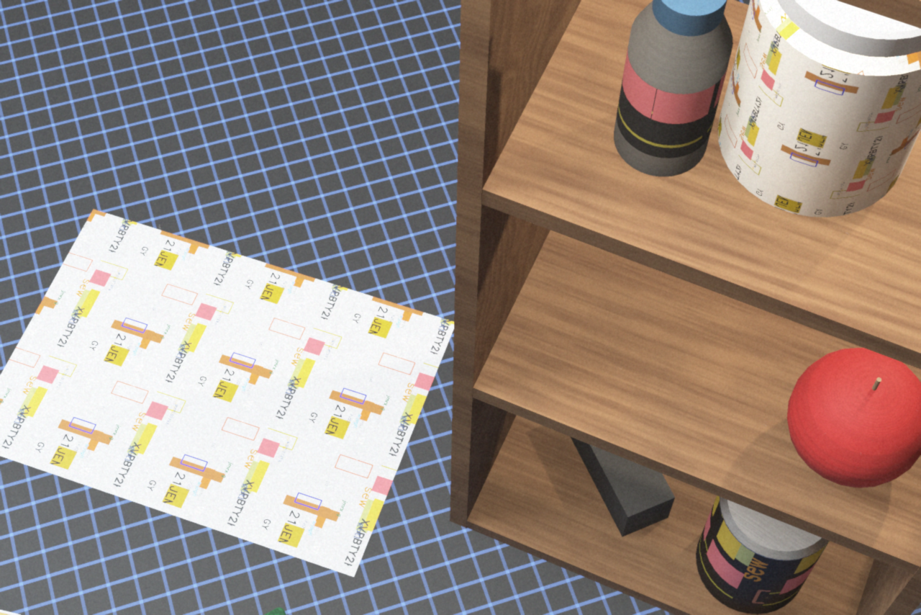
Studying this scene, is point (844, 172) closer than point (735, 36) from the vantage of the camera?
Yes

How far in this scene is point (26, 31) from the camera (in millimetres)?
1287

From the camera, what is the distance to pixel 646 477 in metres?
1.044

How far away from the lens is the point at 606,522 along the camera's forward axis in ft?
3.498

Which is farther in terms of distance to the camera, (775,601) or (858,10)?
(775,601)

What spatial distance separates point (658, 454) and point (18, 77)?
2.194 ft

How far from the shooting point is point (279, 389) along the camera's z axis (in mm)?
1126

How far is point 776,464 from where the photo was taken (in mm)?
869

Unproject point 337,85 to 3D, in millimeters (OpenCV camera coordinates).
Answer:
(-100, -180, 1264)

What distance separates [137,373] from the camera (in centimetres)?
113.1

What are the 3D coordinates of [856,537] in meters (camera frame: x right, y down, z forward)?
(0.216, 0.125, 0.848)

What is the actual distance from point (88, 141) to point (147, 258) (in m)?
0.123

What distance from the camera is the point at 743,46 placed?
26.11 inches

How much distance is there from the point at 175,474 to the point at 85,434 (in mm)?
73

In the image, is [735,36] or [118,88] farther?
[118,88]

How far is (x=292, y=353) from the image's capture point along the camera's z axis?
3.744 ft

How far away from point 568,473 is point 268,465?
0.693ft
